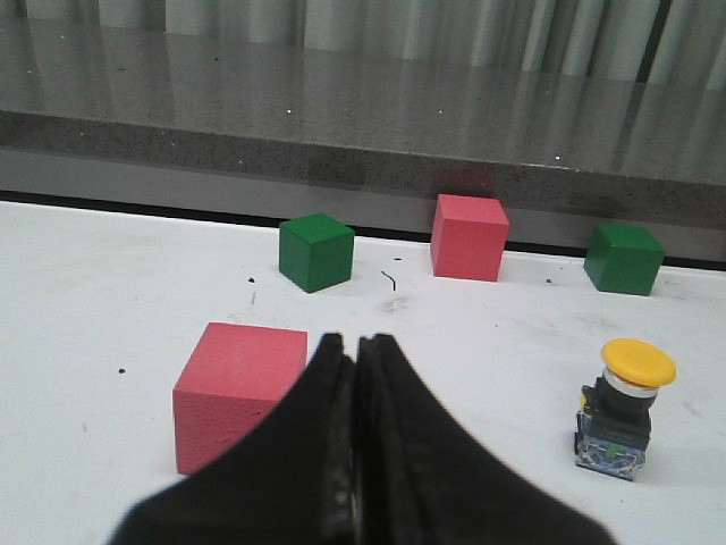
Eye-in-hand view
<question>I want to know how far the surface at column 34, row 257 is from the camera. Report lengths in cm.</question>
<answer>Around 49.3cm</answer>
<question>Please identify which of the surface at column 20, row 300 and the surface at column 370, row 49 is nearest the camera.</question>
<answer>The surface at column 20, row 300</answer>
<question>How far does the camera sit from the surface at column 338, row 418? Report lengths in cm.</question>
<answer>Around 8.4cm</answer>
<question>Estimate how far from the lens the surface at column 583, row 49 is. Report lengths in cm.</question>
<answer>Around 109.1cm</answer>
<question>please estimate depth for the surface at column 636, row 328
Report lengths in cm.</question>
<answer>Around 47.7cm</answer>
